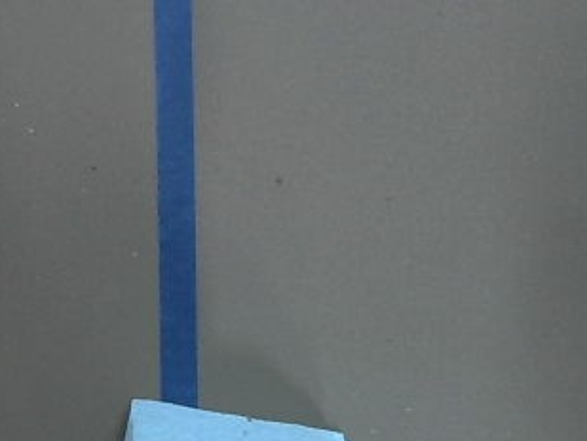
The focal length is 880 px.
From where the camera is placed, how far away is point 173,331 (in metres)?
0.23

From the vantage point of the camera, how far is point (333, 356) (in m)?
0.24

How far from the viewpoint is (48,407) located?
0.23m

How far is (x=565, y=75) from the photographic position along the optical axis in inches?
9.89

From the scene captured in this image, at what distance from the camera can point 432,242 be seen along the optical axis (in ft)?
0.81

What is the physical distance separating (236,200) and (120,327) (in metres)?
0.05

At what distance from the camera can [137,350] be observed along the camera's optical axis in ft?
0.76

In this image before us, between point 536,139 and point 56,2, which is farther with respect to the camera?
point 536,139

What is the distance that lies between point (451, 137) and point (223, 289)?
0.07m

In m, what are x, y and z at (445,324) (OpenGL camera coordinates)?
(0.041, -0.029, -0.246)

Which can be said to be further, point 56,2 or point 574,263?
point 574,263

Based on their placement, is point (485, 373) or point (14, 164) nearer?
point (14, 164)

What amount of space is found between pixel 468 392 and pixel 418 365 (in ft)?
0.05

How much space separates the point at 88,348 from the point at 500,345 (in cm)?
11.3

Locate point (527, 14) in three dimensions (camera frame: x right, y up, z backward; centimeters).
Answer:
(6.3, 5.5, -24.9)

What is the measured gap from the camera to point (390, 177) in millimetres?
243

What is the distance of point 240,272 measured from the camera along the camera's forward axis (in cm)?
23.7

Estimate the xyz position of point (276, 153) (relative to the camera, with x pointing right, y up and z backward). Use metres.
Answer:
(-0.005, 0.018, -0.238)

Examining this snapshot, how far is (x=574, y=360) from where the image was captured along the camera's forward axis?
0.25 metres

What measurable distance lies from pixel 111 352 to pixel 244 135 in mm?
68

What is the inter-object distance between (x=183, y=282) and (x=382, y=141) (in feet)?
0.22
